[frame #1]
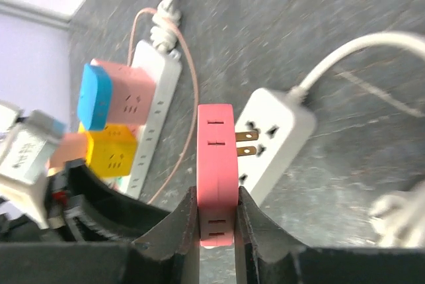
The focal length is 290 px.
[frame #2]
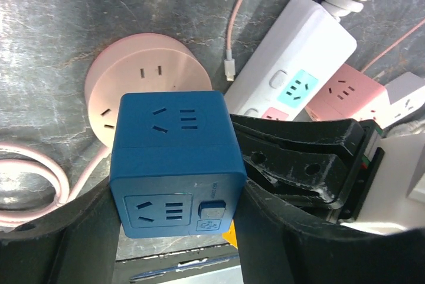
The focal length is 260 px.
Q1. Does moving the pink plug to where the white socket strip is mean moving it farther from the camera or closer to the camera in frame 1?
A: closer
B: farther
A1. B

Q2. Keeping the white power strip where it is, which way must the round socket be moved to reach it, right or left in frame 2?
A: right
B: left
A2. A

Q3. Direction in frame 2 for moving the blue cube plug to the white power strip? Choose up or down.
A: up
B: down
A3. A

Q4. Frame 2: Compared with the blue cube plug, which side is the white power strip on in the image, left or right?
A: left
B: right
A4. B

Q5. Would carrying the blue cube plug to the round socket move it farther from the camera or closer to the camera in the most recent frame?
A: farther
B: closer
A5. A

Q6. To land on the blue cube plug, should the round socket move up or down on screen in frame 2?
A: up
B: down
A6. B

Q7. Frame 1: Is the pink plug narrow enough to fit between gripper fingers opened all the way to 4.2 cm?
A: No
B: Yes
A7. B

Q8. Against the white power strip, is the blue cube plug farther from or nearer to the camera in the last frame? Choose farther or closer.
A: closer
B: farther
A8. A

